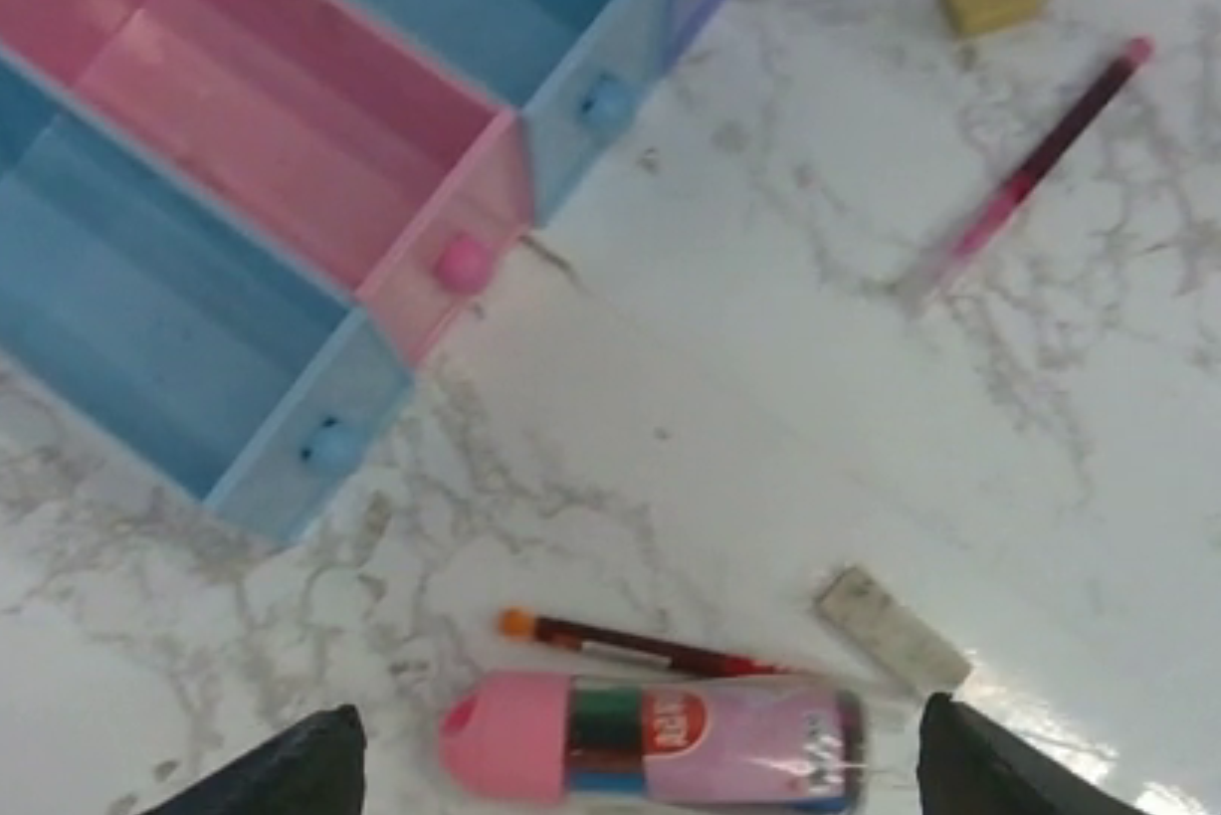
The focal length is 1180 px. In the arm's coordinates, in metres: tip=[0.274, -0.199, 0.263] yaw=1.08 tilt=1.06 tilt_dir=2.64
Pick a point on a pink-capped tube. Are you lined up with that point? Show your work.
Pink-capped tube: pixel (655, 747)
Going straight down, the gripper lands at: (630, 775)
Offset right in the picture ≈ 0.008 m
Offset up in the picture ≈ 0.009 m
Picture right, in the arm's axes = (cos(yaw), sin(yaw)) = (cos(1.08), sin(1.08)) = (0.471, 0.882)
Picture up, in the arm's axes = (-sin(yaw), cos(yaw)) = (-0.882, 0.471)
Move = offset right · picture right + offset up · picture up = 0.008 · (0.471, 0.882) + 0.009 · (-0.882, 0.471) = (-0.004, 0.011) m
New position = tip + move = (0.274, -0.199) + (-0.004, 0.011) = (0.270, -0.188) m
Distance to move = √((-0.004)² + 0.011²) = 0.012 m
Lined up (within 0.02 m)? 0.012 < 0.02, so yes
